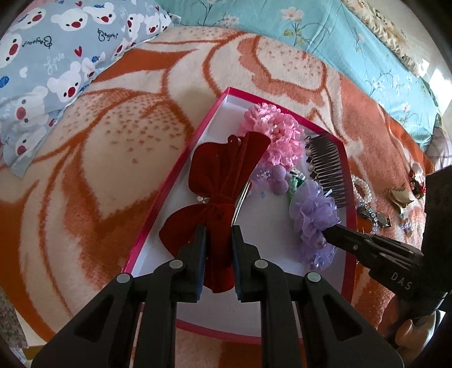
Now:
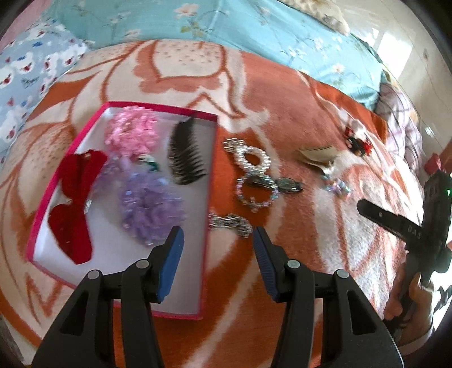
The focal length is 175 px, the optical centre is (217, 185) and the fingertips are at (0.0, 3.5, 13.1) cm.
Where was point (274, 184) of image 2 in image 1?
[375, 218]
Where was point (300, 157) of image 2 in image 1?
[389, 196]
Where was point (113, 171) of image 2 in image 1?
[262, 178]
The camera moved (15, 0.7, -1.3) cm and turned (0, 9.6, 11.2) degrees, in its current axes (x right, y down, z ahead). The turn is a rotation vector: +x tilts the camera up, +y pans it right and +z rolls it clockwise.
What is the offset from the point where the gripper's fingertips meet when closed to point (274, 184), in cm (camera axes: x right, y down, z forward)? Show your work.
Match in image 1: (375, 218)
Lens distortion: too large to triangulate
Estimated depth ~ 25.3 cm
Right of the camera ~ 8.5 cm
Down from the camera ~ -0.1 cm
From the fingertips = (right, down, depth) - fingertips = (8.5, -0.1, 25.3) - (0.0, 3.5, 13.1) = (8.5, -3.6, 12.2) cm
Would closing now pinch that exact spot? no
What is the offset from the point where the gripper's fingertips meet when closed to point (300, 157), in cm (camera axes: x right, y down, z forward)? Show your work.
Match in image 1: (389, 196)
Lens distortion: too large to triangulate
Estimated depth ~ 28.4 cm
Right of the camera ~ 14.9 cm
Down from the camera ~ -5.0 cm
From the fingertips = (right, down, depth) - fingertips = (14.9, -5.0, 28.4) - (0.0, 3.5, 13.1) = (14.9, -8.5, 15.3) cm
Would closing now pinch that exact spot? no
